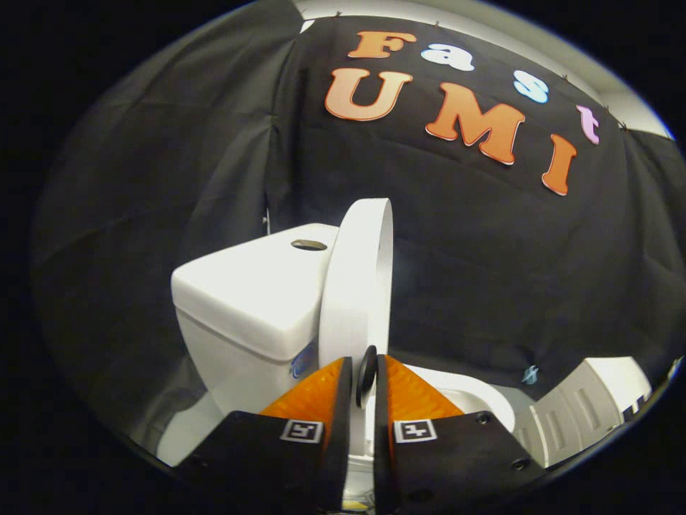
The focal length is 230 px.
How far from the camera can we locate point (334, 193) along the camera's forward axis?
1033 millimetres

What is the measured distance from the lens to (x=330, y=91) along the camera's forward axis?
2.649 feet

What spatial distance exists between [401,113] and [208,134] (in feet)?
2.630

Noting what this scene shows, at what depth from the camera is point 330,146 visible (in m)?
0.940

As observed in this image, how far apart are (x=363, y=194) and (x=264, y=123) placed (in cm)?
61.5

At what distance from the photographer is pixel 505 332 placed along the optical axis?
1.036m

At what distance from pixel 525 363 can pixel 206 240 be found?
6.753 feet

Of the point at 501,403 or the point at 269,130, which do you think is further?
the point at 269,130

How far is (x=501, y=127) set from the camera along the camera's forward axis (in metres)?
0.670

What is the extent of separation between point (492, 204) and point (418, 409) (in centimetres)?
104.5

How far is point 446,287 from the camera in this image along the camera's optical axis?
3.447 feet

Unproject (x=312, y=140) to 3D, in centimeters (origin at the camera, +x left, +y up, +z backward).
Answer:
(15.9, 62.9, -94.7)

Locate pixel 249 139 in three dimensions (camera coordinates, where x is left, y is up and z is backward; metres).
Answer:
(0.415, 0.575, -0.798)

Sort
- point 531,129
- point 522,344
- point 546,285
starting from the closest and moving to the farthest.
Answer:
point 531,129, point 546,285, point 522,344

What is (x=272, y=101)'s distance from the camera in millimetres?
783

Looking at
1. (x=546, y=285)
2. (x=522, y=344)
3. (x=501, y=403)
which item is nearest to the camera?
(x=501, y=403)

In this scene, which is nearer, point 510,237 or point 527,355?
point 510,237

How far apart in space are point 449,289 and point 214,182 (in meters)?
1.197

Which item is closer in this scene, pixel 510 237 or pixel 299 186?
pixel 510 237

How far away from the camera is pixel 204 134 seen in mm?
612

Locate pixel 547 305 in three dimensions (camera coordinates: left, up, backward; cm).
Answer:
(-115.2, -31.5, -89.1)

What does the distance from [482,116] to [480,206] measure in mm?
501

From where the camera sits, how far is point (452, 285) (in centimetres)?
103.7
